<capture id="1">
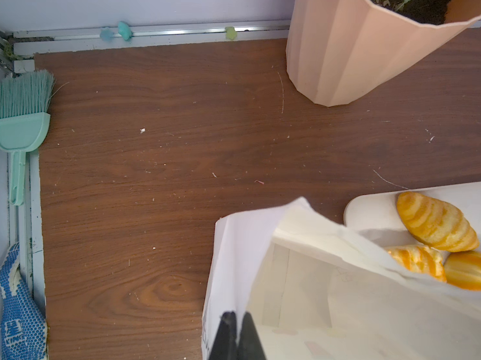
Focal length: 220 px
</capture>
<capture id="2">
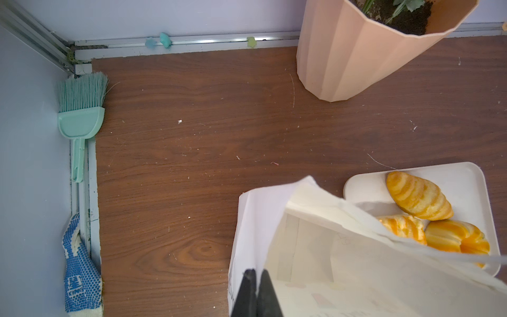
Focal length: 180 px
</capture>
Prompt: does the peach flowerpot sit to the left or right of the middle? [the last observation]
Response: right

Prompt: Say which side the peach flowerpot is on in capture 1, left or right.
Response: right

